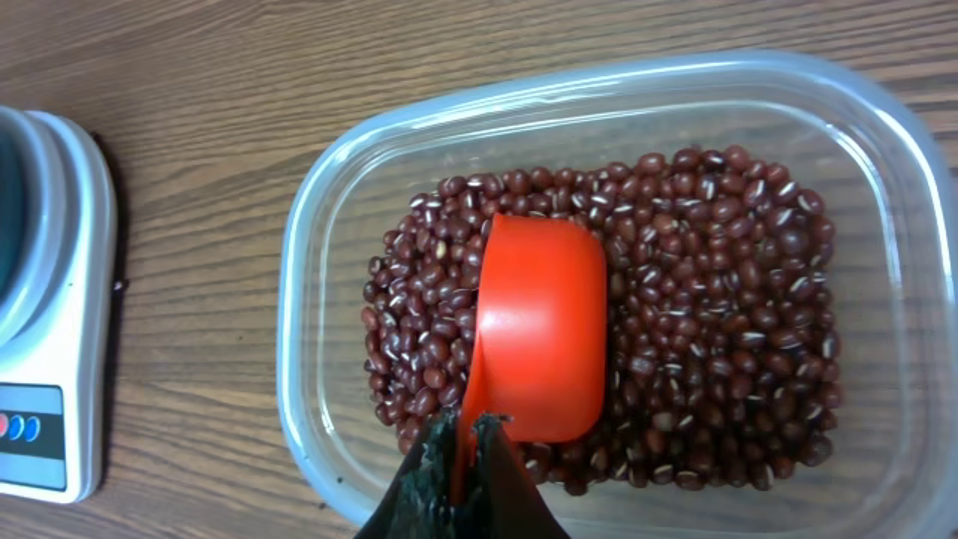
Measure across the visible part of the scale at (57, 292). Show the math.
True size ≈ 21.3 cm
Opposite edges: (58, 117), (58, 502)
Size in pixels = 502 - 117 = 385 px
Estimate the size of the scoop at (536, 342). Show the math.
True size ≈ 5.9 cm
Opposite edges: (528, 441), (548, 218)
Size in pixels = sqrt((548 - 528)^2 + (441 - 218)^2) = 224 px
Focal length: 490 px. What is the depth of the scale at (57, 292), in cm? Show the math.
Depth = focal length * true size / size in pixels = 490 * 21.3 / 385 = 27.1 cm
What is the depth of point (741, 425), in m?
0.127
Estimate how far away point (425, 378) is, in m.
0.147
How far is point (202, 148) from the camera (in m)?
0.269
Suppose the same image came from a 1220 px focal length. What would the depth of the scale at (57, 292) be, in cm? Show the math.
Depth = focal length * true size / size in pixels = 1220 * 21.3 / 385 = 67.5 cm
